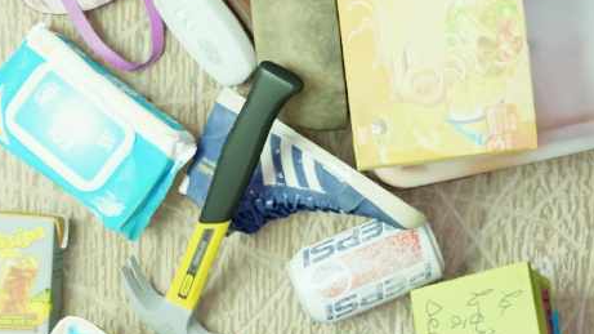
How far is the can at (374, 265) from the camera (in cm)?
111.3
